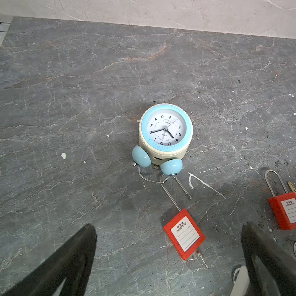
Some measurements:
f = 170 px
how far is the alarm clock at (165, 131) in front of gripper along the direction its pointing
16.5 centimeters
